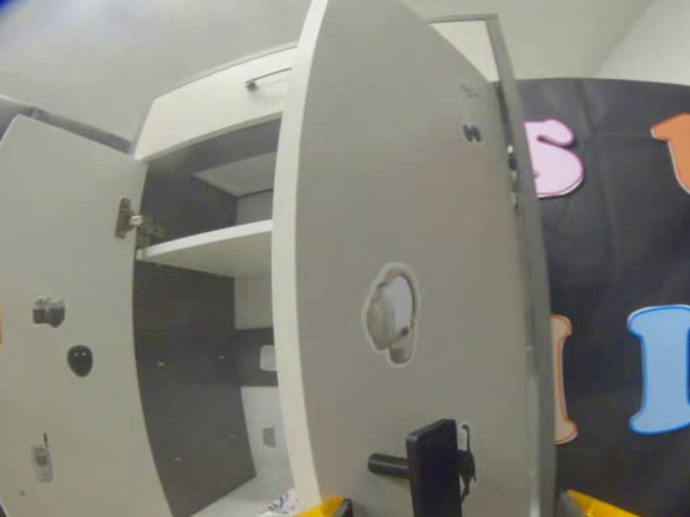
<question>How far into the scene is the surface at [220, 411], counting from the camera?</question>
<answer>Its depth is about 66.1 centimetres.</answer>
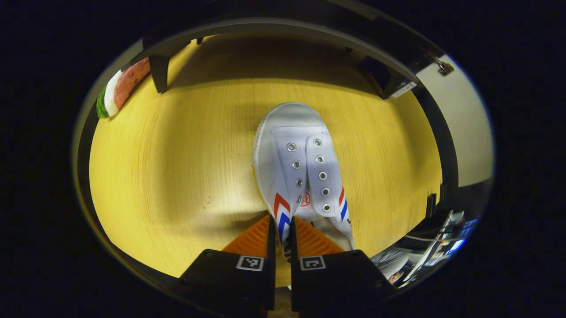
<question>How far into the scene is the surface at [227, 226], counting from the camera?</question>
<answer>Its depth is about 13.8 centimetres.</answer>
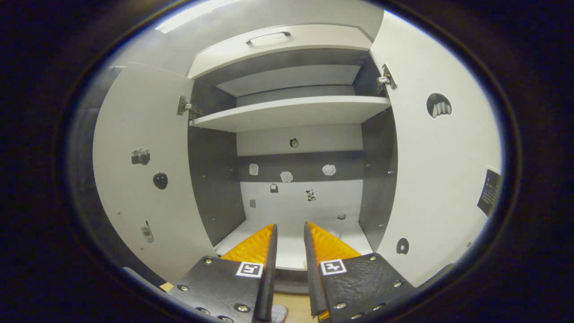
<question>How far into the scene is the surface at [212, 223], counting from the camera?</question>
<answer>Its depth is about 39.1 centimetres.</answer>
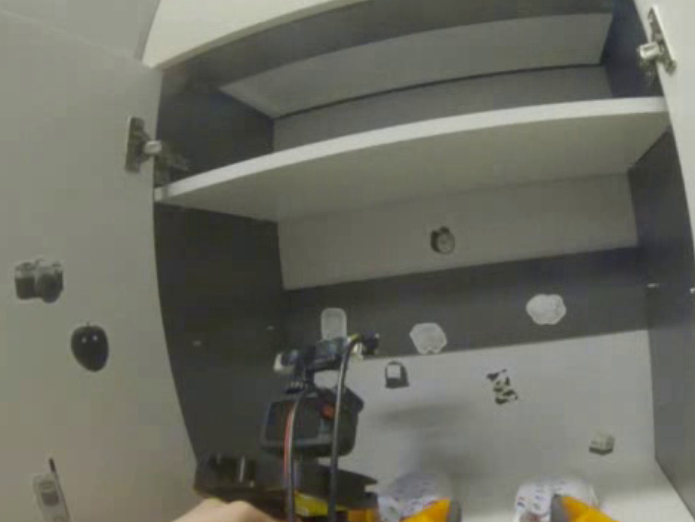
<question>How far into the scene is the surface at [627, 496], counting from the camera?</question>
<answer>Its depth is about 42.9 centimetres.</answer>
